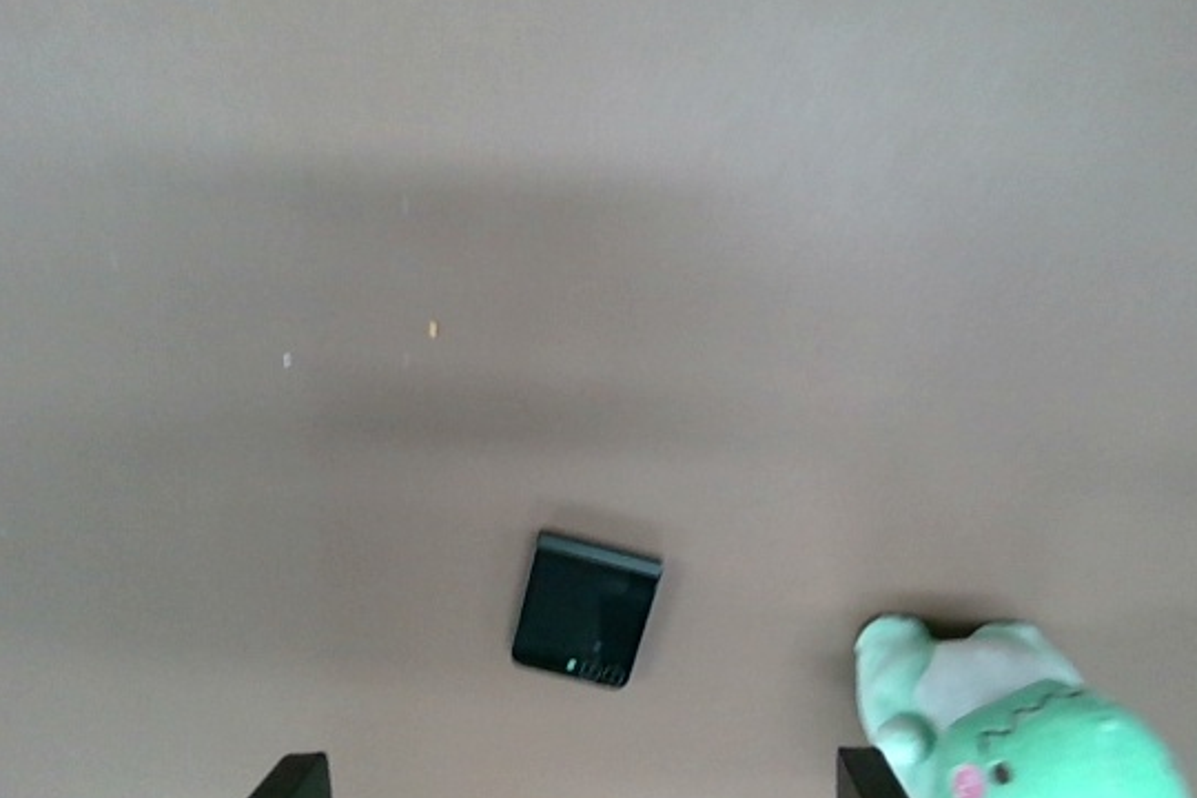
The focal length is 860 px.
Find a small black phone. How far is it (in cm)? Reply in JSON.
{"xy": [586, 608], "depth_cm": 48.4}
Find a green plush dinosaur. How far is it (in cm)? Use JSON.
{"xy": [1034, 774], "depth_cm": 33.9}
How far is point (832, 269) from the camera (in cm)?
42.8
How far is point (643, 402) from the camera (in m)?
0.45
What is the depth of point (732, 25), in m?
0.39
